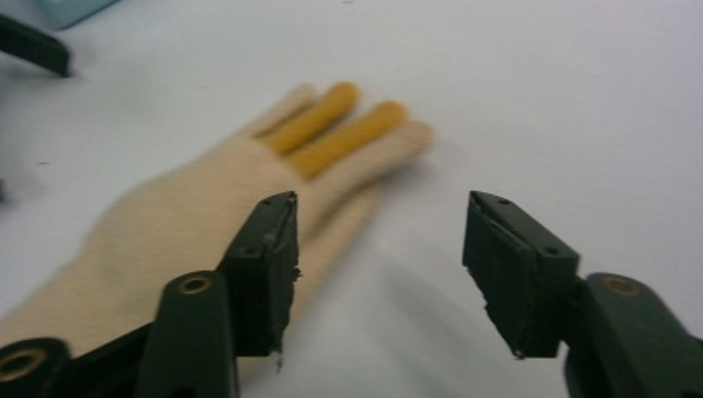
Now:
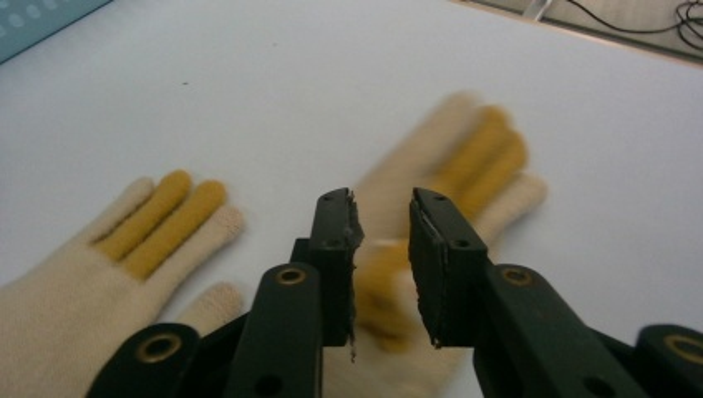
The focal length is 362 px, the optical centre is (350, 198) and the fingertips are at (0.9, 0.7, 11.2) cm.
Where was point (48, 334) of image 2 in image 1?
[222, 215]
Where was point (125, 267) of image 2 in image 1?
[290, 164]
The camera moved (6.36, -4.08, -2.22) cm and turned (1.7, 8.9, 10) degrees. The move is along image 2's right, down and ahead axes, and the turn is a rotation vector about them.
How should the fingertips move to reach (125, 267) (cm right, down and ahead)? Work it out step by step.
Match in image 1: (290, 164)
Lens distortion: small
Without the rotation = (290, 164) rotated by (-1.7, -8.9, -10) degrees = (226, 190)
Disparity in x = 226 - 125 = 101 px
Pixels from centre = 226 - 350 = -124 px
Depth = (focal length · move right - pixels from centre · move ahead) / disparity = (362 · 6.36 - (-124) · (-2.22)) / 101 = (2302.32 - 275.28) / 101 = 2027.04 / 101 = 20.1 cm
Right of the camera ≈ -12.7 cm
Down from the camera ≈ 3.9 cm
From the fingertips = (right, down, depth) - fingertips = (-12.7, 3.9, 20.1) - (0.9, 0.7, 11.2) = (-13.6, 3.2, 8.9) cm
Would closing now pinch that exact spot? no
